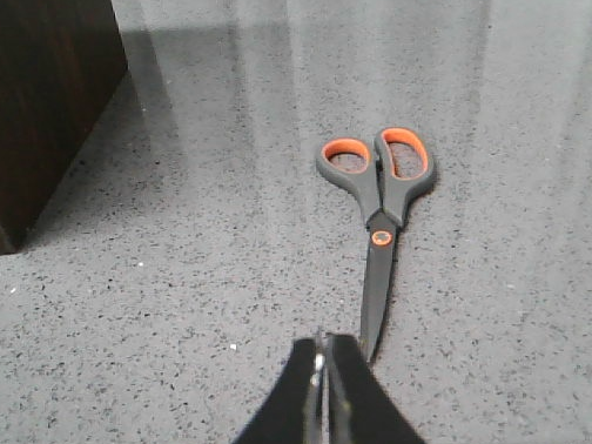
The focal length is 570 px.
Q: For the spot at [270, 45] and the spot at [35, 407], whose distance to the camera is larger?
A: The spot at [270, 45].
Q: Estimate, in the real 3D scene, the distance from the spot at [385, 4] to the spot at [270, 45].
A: 0.15 m.
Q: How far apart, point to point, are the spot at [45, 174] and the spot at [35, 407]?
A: 0.17 m.
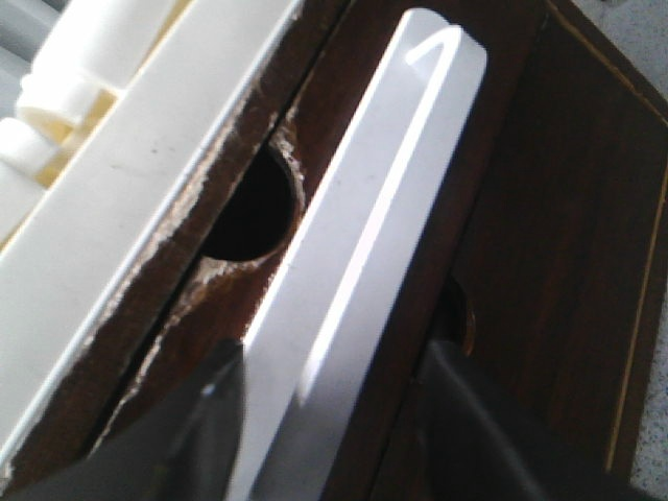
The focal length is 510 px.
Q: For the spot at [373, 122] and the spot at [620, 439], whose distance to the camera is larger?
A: The spot at [620, 439].
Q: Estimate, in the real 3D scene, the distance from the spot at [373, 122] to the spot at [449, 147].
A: 0.02 m.
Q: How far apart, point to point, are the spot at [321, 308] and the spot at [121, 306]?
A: 0.05 m.
